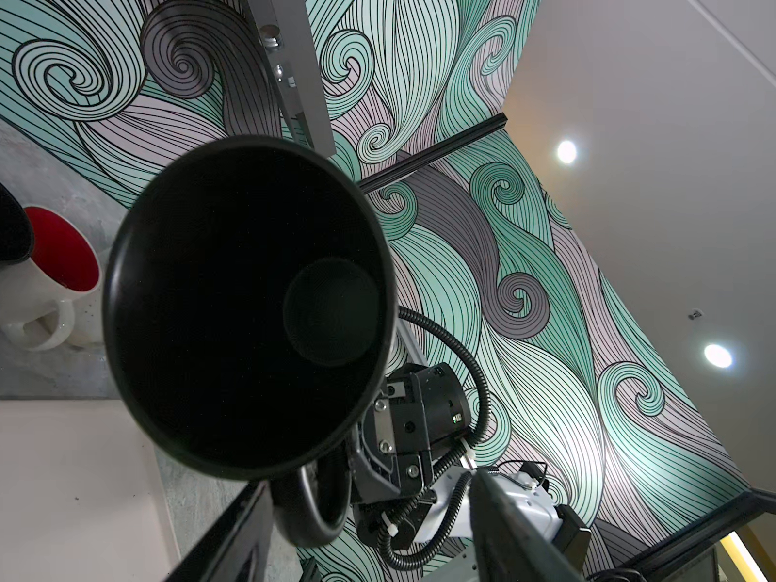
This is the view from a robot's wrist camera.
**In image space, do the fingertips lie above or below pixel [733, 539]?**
The fingertips appear above pixel [733, 539] in the camera image.

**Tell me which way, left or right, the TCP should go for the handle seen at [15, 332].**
Left!

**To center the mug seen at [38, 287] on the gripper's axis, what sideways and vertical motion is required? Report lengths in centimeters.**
Shift 27.5cm to the left and 2.6cm down.

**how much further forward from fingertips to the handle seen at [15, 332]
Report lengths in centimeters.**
19.6cm ahead.

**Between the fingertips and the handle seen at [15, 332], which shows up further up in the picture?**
The handle seen at [15, 332] is further up in the picture.

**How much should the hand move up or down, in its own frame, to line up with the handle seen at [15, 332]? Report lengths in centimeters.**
Go 7.0cm down.

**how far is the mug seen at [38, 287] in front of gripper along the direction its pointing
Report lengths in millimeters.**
192mm from the fingertips.

